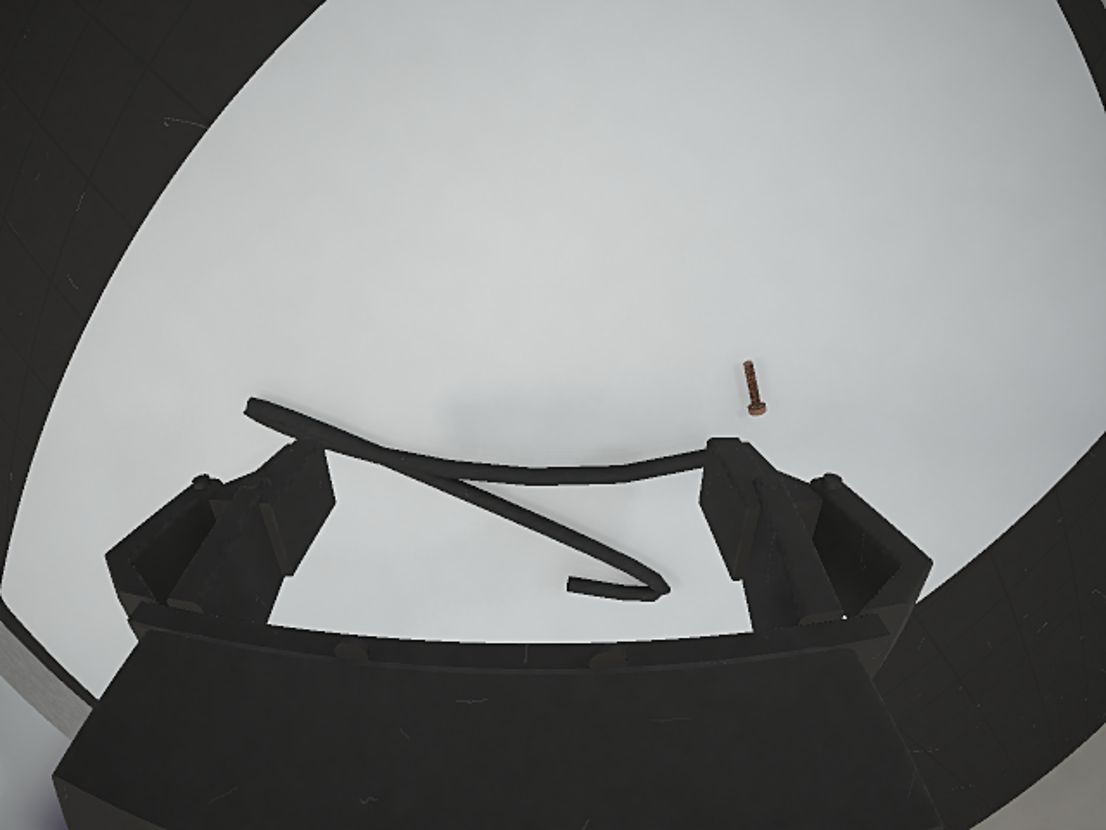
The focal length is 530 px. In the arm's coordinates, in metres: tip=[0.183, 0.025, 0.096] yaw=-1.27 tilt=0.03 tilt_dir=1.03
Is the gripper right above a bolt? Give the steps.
Bolt: pixel (754, 391)
Going straight down, the gripper lands at: (520, 424)
Error right in the picture ≈ 0.071 m
Error up in the picture ≈ 0.012 m
Picture right, in the arm's axes = (cos(yaw), sin(yaw)) = (cos(-1.27), sin(-1.27)) = (0.296, -0.955)
Picture up, in the arm's axes = (-sin(yaw), cos(yaw)) = (0.955, 0.296)
Move = error right × picture right + error up × picture up = 0.071 × (0.296, -0.955) + 0.012 × (0.955, 0.296) = (0.032, -0.064) m
Target = tip + move = (0.183, 0.025) + (0.032, -0.064) = (0.215, -0.039) m
Length of the move = √(0.032² + (-0.064)²) = 0.072 m
Lined up (within 0.02 m)? 0.072 ≥ 0.02, so no
